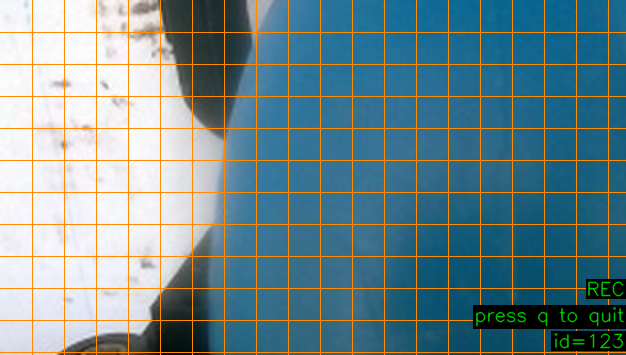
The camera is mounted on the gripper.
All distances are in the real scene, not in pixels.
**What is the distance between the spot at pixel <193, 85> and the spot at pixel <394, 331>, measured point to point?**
6.8 cm.

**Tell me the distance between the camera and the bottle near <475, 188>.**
6.4 cm.

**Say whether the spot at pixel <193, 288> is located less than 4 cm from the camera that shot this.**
No.

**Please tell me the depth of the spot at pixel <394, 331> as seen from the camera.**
6.3 cm.

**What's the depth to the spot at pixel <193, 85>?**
11.3 cm.

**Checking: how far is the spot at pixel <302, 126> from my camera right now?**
7.1 cm.

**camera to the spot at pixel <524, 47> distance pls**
6.7 cm.

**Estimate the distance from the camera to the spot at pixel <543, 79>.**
6.6 cm.

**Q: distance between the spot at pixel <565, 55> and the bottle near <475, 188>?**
1.9 cm.

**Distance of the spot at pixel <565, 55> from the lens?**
6.6 cm.

